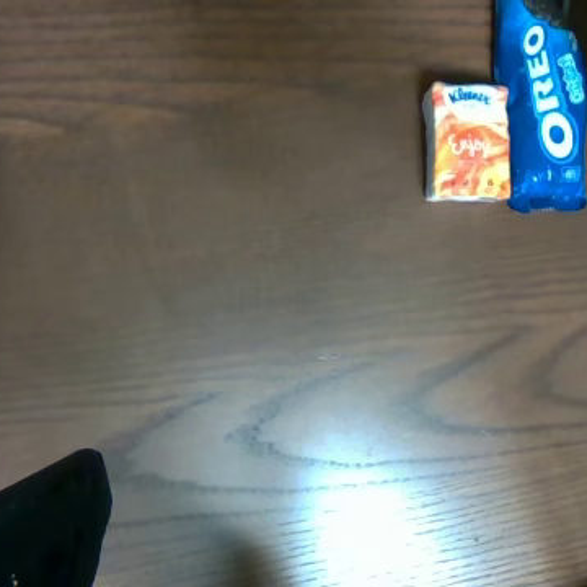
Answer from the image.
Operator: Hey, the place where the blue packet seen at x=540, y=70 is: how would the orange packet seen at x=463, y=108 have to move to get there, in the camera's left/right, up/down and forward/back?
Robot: 2 in to the right, then 1 in up, then 0 in forward
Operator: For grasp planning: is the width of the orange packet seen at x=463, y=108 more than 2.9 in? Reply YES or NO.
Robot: NO
